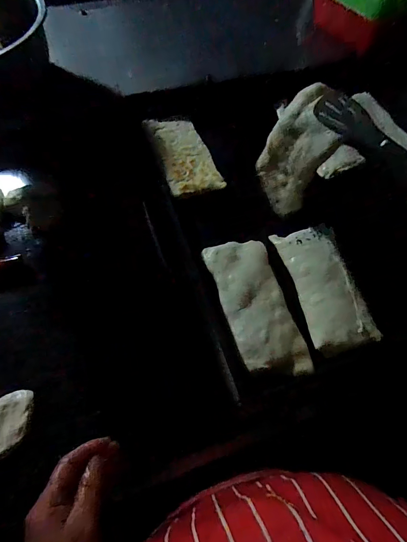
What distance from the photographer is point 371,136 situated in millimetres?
336

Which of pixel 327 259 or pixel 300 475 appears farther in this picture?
pixel 327 259

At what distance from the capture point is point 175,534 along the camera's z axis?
26.9 cm

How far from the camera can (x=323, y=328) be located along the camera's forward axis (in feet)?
1.345

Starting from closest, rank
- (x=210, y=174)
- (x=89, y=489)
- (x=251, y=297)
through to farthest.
(x=89, y=489), (x=251, y=297), (x=210, y=174)

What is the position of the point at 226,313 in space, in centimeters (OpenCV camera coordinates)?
(3.0, 5.6, 41.2)

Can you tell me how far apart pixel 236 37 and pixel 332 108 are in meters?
0.500

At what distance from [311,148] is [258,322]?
0.216 metres

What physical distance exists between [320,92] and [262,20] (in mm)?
494

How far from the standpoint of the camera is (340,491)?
27.4cm

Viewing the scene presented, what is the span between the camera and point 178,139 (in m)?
0.542

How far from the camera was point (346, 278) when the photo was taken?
43.4 centimetres

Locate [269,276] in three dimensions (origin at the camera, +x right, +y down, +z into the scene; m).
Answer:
(0.091, 0.008, 0.434)

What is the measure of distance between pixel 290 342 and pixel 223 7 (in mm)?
722

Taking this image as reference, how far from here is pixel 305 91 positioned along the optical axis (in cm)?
35.4

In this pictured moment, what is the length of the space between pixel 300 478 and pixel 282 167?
362mm

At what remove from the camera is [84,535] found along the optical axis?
289 millimetres

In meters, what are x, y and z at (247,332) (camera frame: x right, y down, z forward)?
(0.055, 0.077, 0.395)

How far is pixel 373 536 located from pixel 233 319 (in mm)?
236

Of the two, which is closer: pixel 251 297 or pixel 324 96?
pixel 324 96

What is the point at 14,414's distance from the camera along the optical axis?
500 millimetres

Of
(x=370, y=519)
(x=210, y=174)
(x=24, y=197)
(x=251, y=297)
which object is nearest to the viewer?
(x=370, y=519)

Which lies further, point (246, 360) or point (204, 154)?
point (204, 154)
